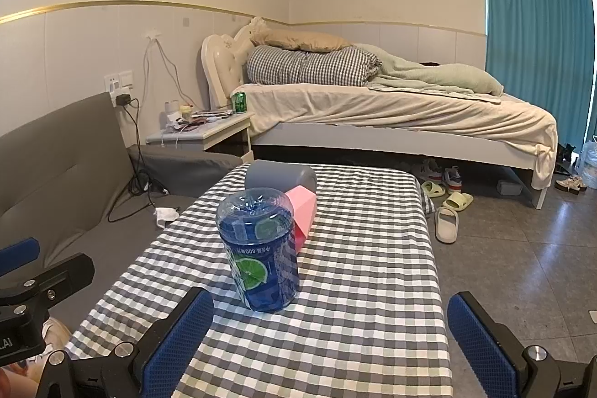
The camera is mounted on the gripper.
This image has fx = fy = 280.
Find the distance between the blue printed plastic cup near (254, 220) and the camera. 23.0 centimetres.
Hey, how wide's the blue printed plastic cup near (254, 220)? 6.3 centimetres.
